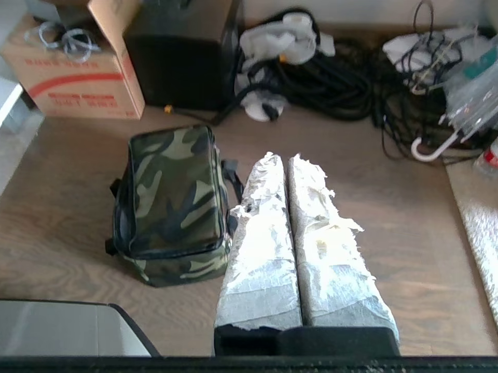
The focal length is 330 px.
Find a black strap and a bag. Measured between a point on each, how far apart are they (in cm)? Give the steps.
Black strap: at (230, 163), depth: about 81.5 cm
Bag: at (174, 229), depth: about 64.6 cm
Difference across the image: about 17.0 cm
Depth difference = 81.5 - 64.6 = 16.9 cm
Straight-line distance = sqrt(difference across the image^2 + depth difference^2) = sqrt(17.0^2 + 16.9^2) = 24.0 cm
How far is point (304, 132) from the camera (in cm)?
99.7
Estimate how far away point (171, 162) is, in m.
0.714
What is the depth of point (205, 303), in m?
0.731
